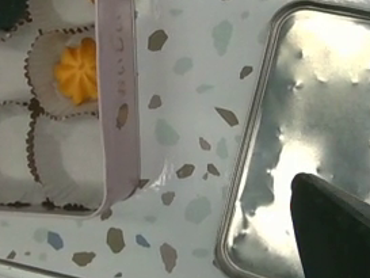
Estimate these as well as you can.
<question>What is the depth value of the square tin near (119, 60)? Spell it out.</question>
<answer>thirty-four centimetres</answer>
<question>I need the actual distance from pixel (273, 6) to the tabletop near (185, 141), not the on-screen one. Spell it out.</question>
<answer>ten centimetres</answer>
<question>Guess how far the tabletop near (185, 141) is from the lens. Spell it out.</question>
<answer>thirty-six centimetres</answer>
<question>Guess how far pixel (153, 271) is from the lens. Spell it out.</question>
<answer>thirty-eight centimetres</answer>
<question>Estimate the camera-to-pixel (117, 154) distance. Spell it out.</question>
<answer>thirty-four centimetres</answer>
